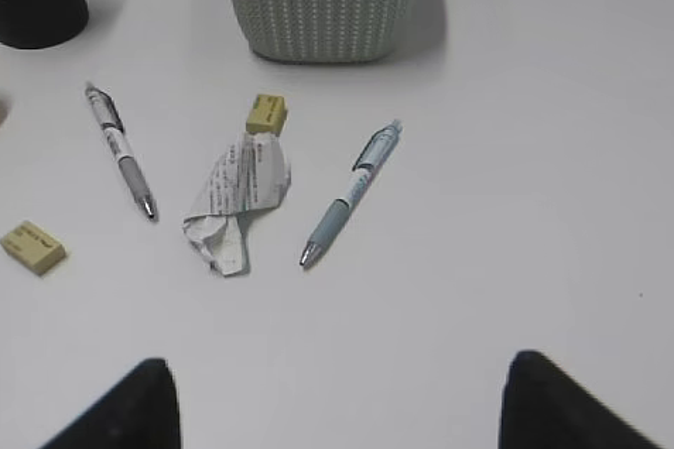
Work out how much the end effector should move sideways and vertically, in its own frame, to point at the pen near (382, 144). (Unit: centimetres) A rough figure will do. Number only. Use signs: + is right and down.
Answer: (3, 5)
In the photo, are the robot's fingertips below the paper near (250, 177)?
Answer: yes
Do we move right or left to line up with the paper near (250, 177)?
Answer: left
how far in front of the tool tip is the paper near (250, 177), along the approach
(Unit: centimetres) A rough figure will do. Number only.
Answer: 32
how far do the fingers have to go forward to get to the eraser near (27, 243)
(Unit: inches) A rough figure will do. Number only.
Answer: 11
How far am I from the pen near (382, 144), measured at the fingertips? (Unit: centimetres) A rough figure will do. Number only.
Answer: 37
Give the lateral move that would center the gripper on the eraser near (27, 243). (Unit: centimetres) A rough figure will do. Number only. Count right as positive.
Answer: -18
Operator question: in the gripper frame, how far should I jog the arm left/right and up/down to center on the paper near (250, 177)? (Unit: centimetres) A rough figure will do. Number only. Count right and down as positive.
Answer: (-5, 6)
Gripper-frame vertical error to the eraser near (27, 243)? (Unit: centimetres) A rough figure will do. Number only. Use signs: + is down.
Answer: 9
